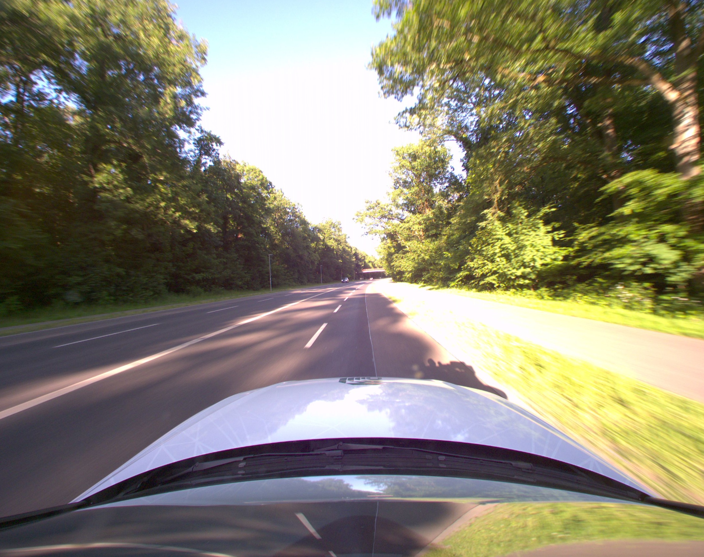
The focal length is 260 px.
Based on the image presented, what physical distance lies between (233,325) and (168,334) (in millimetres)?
1777

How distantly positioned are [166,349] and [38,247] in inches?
636

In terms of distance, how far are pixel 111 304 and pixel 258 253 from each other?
2225cm

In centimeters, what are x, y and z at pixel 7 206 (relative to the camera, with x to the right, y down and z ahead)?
(-1434, -287, 1080)

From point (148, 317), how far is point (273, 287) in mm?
34786

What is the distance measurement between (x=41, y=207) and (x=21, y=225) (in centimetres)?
959

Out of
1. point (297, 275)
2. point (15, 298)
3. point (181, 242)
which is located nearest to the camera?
point (15, 298)

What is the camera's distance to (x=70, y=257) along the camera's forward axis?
15.2 metres

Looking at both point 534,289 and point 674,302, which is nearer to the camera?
point 674,302

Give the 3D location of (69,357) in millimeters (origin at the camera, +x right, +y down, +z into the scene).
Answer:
(-5847, 1622, 5356)

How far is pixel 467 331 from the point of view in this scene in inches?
274

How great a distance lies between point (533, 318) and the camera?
874 cm

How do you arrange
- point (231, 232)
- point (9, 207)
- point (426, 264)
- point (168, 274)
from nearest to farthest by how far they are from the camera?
point (9, 207)
point (168, 274)
point (426, 264)
point (231, 232)

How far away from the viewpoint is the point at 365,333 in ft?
23.8

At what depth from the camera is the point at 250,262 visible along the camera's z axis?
3802 centimetres

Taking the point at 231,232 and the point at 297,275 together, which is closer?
the point at 231,232

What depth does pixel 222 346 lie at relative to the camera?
607cm

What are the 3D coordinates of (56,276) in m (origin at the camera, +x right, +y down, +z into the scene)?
(-16.37, -0.01, 14.36)

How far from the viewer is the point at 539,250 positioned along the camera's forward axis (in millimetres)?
14106

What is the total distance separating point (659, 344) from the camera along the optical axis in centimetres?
519

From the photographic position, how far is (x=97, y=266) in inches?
629

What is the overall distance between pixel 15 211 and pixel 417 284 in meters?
36.4

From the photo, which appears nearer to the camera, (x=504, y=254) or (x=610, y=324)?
(x=610, y=324)
